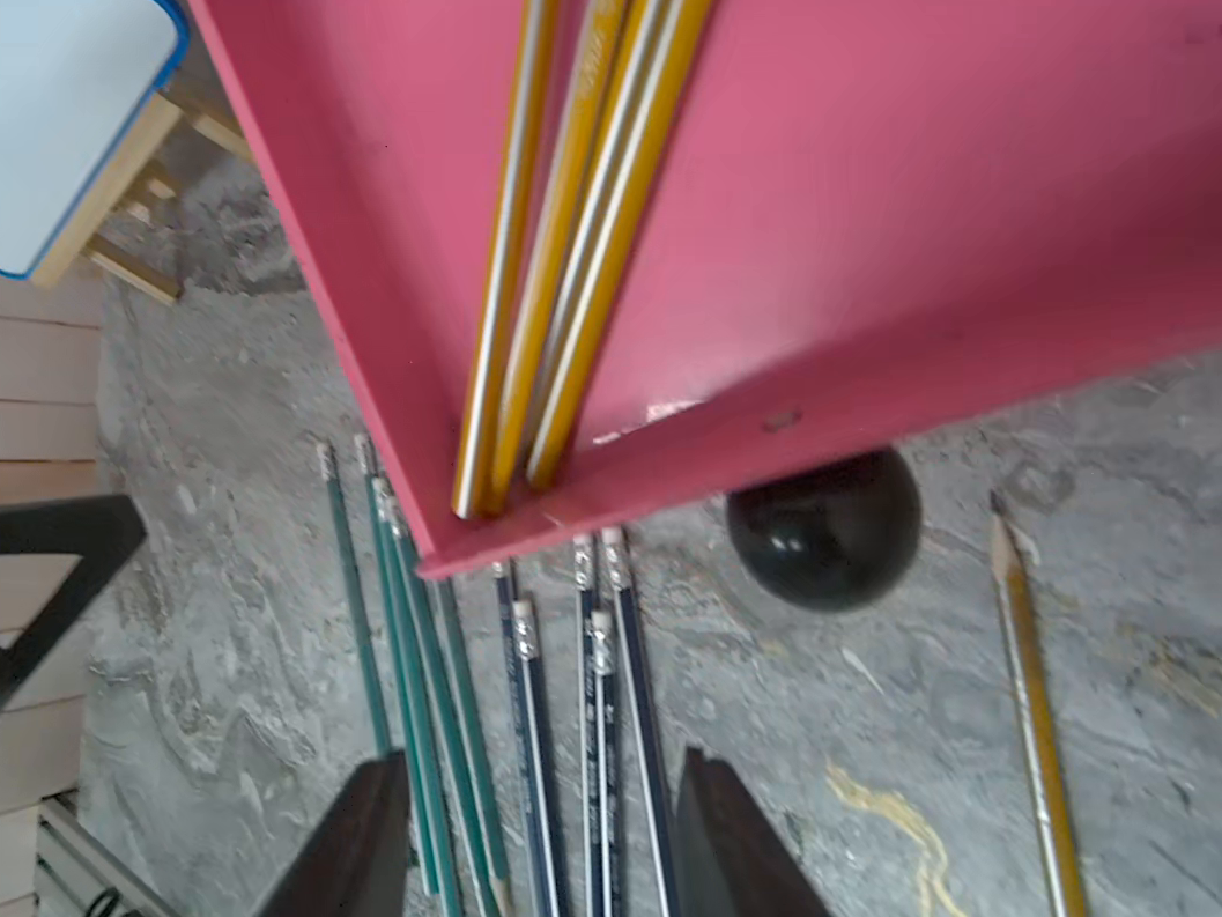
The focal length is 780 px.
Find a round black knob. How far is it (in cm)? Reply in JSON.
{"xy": [820, 527], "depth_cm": 12.2}
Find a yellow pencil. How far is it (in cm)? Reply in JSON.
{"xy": [565, 147], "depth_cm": 15.5}
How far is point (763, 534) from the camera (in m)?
0.127
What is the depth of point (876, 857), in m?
0.218
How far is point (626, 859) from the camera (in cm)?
27.3
